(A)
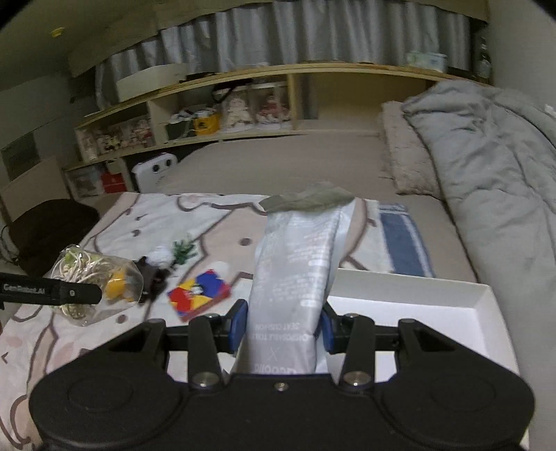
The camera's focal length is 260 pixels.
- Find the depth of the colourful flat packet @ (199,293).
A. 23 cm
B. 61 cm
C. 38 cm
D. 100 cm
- C.
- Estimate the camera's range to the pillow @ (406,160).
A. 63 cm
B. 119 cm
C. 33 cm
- A.
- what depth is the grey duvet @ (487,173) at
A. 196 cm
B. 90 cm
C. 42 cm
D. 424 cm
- C.
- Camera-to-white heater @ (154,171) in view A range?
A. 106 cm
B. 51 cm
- A.
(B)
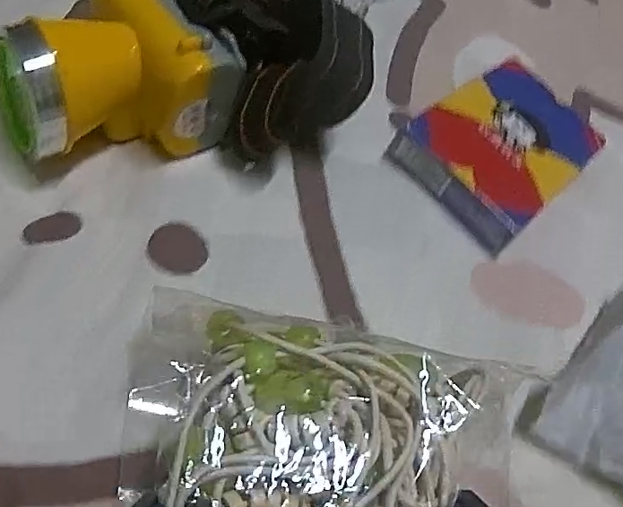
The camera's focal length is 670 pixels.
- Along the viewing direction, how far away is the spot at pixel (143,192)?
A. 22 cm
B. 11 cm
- A.
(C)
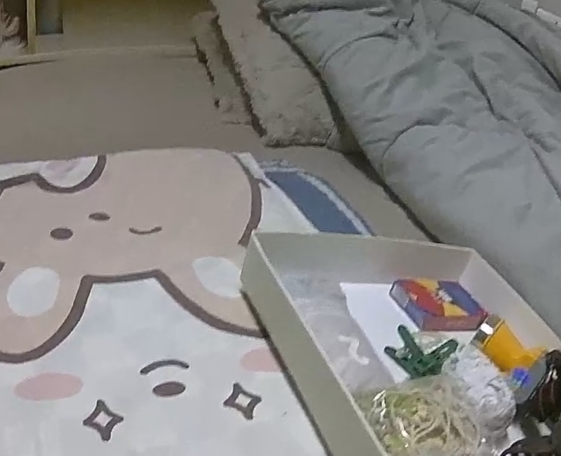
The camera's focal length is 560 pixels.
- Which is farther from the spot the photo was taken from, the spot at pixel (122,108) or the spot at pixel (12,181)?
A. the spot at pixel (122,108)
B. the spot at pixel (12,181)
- A.
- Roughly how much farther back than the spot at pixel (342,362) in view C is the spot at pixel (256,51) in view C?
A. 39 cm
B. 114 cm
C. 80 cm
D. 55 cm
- D.
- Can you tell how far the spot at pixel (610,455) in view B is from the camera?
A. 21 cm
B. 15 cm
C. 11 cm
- A.
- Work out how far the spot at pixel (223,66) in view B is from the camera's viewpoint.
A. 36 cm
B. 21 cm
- B.
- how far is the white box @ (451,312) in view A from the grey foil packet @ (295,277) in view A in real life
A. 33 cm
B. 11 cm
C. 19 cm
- A.
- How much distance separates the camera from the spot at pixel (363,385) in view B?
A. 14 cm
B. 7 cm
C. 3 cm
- A.
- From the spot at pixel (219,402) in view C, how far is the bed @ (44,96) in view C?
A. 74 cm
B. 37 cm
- A.
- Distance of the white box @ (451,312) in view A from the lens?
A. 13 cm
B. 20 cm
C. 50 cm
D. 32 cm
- D.
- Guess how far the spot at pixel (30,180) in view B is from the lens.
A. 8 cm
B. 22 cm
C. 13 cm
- B.
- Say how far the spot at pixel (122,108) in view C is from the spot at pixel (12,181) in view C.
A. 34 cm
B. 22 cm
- A.
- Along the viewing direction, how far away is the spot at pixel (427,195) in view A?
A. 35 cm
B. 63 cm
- B.
